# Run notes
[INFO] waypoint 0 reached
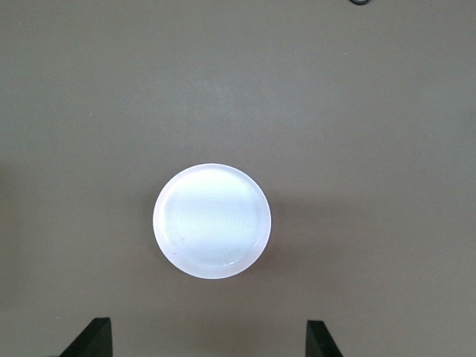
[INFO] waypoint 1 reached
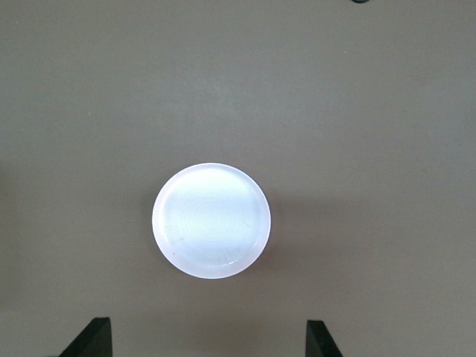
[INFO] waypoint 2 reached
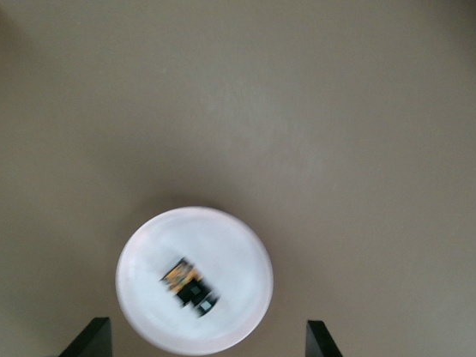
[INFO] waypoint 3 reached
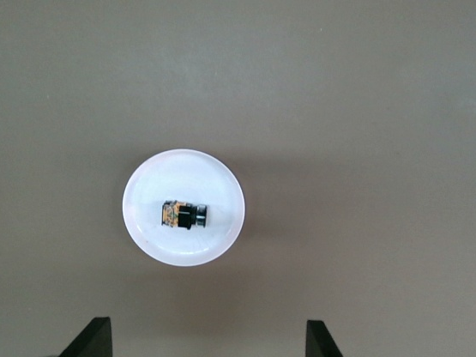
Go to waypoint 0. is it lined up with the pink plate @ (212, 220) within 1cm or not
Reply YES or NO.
NO
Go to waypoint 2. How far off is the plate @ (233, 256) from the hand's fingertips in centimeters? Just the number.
24.3
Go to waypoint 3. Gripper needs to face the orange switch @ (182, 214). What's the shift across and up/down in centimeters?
6.2 to the left, 1.0 up
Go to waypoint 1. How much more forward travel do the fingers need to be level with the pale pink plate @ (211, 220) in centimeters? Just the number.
37.1
